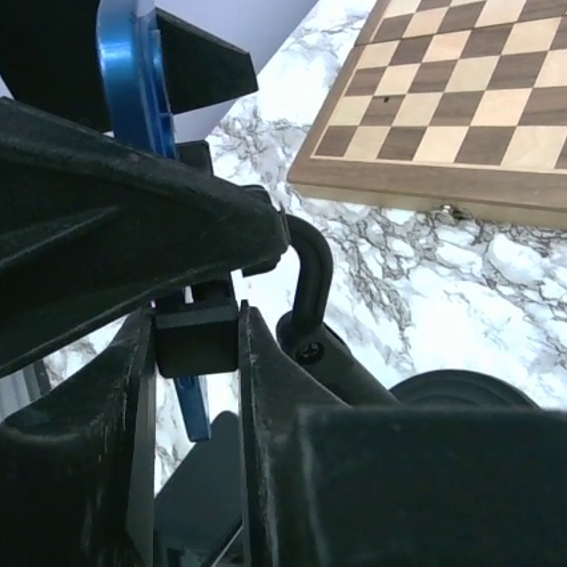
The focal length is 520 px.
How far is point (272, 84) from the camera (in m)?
0.579
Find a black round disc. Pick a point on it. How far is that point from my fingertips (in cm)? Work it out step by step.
Where the fingertips would meet: at (201, 319), depth ≈ 14.9 cm
Black round disc: at (454, 387), depth ≈ 29.3 cm
Ahead = object depth - fingertip depth = 29.3 - 14.9 = 14.4 cm
Right of the fingertips ≈ 13.7 cm
Down from the fingertips ≈ 5.8 cm
Straight-line distance = √(ahead² + right² + down²) = √(14.4² + 13.7² + 5.8²) = 20.7 cm
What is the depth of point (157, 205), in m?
0.100
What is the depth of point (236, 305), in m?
0.135
